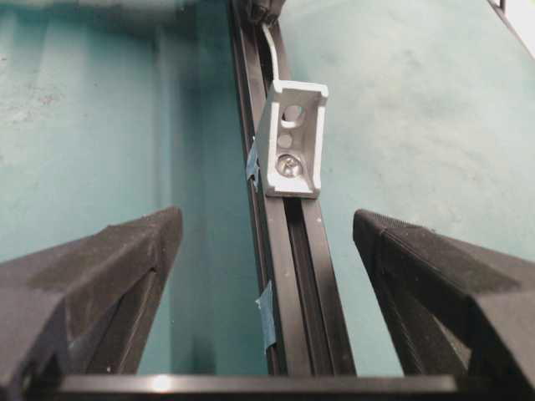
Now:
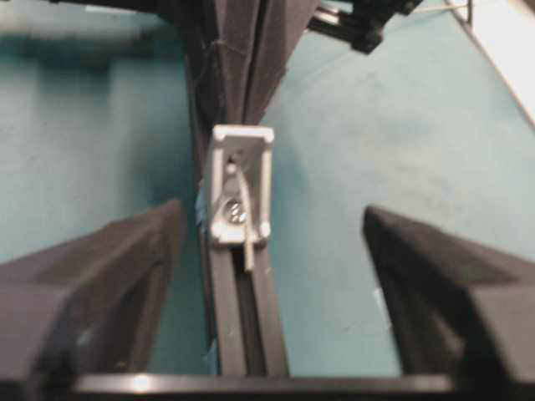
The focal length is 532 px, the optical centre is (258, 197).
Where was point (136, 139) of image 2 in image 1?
[183, 103]
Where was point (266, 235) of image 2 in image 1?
[318, 186]
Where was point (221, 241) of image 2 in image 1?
[275, 190]
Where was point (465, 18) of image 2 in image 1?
[497, 4]
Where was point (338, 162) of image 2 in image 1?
[376, 132]
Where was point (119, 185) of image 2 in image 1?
[168, 144]
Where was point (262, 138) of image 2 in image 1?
[318, 93]
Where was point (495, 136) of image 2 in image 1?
[529, 115]
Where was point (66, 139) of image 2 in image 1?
[116, 99]
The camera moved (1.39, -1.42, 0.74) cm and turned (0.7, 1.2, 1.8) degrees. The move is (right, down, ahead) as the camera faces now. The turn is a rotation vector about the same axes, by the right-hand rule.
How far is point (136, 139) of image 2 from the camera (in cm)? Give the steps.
Match in image 1: (183, 103)
Lens distortion: small
With the camera's turn undone = (183, 103) rotated by (-0.7, -1.2, -1.8) degrees = (169, 112)
Parallax in x = 169 − 136 = 33 px
Pixels from centre = 169 − 258 = -89 px
Depth = (focal length × move right − pixels from centre × move ahead) / parallax = (532 × 1.39 − (-89) × 0.74) / 33 = (739.48 − (-65.86)) / 33 = 805.34 / 33 = 24.4 cm
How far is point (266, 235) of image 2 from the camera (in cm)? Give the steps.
Match in image 1: (318, 186)
Lens distortion: small
With the camera's turn undone = (318, 186) rotated by (-0.7, -1.2, -1.8) degrees = (306, 191)
Parallax in y = 191 − 235 = -44 px
Pixels from centre = 191 − 197 = -6 px
Depth = (focal length × move down − pixels from centre × move ahead) / parallax = (532 × (-1.42) − (-6) × 0.74) / (-44) = (-755.44 − (-4.44)) / (-44) = -751 / (-44) = 17.1 cm
